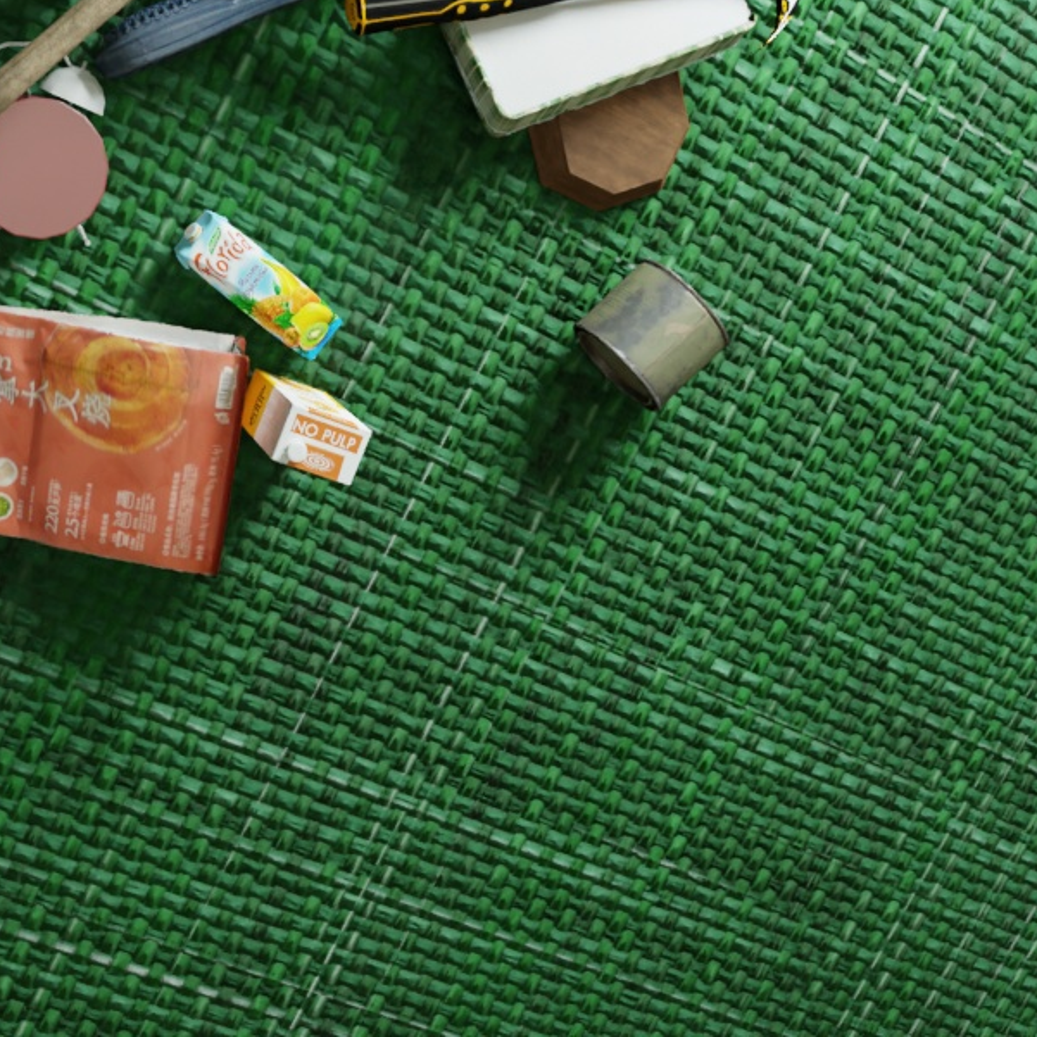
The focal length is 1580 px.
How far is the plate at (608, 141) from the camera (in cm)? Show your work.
Edges: (537, 176), (688, 124)
Physical size ≈ 11.7 cm
Apparent size = √((688 − 537)² + (176 − 124)²) = 160 px
Depth = focal length × physical size ÷ apparent size = 1580 × 11.7 ÷ 160 = 115.5 cm
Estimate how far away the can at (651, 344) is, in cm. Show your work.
Edges: (605, 378), (695, 291)
Physical size ≈ 9.3 cm
Apparent size = √((695 − 605)² + (378 − 291)²) = 125 px
Depth = focal length × physical size ÷ apparent size = 1580 × 9.3 ÷ 125 = 117.6 cm
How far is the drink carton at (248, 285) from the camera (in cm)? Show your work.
Edges: (186, 227), (327, 341)
Physical size ≈ 12.8 cm
Apparent size = √((327 − 186)² + (341 − 227)²) = 181 px
Depth = focal length × physical size ÷ apparent size = 1580 × 12.8 ÷ 181 = 111.7 cm
